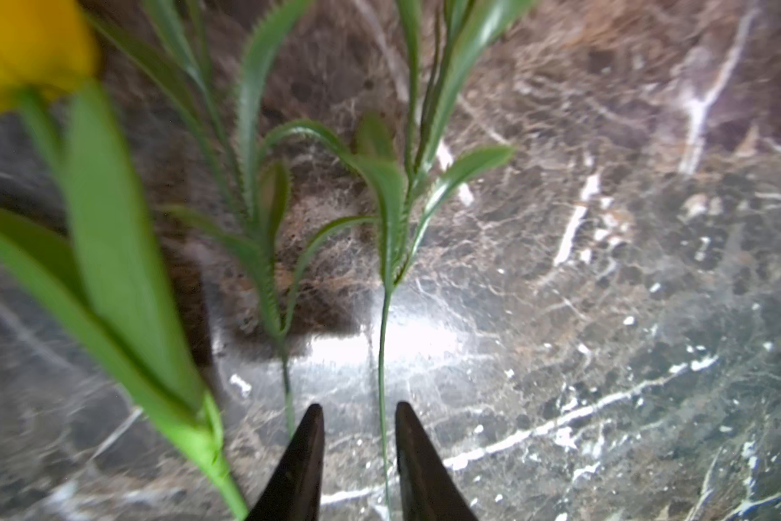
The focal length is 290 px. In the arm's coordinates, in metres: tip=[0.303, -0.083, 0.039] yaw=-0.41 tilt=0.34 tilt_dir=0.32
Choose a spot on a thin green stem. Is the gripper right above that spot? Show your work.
Thin green stem: at (381, 361)
Going straight down, the gripper lands at: (342, 370)
Offset right in the picture ≈ 0.017 m
Offset up in the picture ≈ 0.001 m
Picture right, in the arm's axes = (cos(yaw), sin(yaw)) = (cos(-0.41), sin(-0.41)) = (0.917, -0.399)
Picture up, in the arm's axes = (-sin(yaw), cos(yaw)) = (0.399, 0.917)
Move = offset right × picture right + offset up × picture up = 0.017 × (0.917, -0.399) + 0.001 × (0.399, 0.917) = (0.016, -0.006) m
New position = tip + move = (0.303, -0.083) + (0.016, -0.006) = (0.319, -0.089) m
Distance to move = √(0.016² + (-0.006)²) = 0.017 m
Lined up (within 0.02 m)? 0.017 < 0.02, so yes
